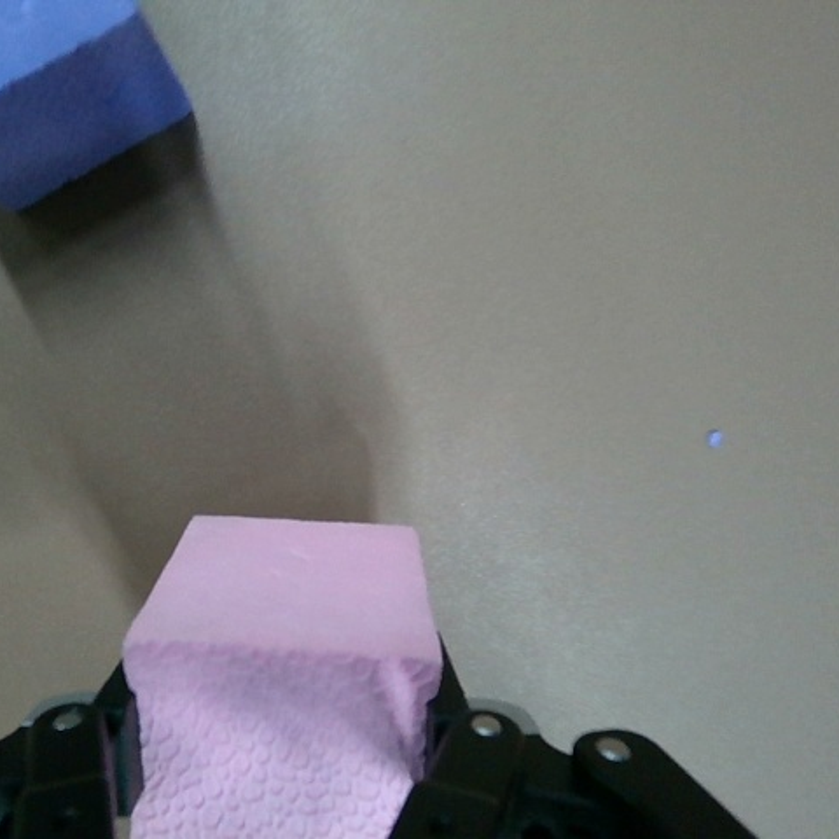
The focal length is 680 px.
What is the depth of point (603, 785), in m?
0.098
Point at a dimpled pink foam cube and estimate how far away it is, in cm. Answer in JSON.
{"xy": [284, 651], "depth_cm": 12.4}
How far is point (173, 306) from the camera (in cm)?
19.5
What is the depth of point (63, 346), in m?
0.195
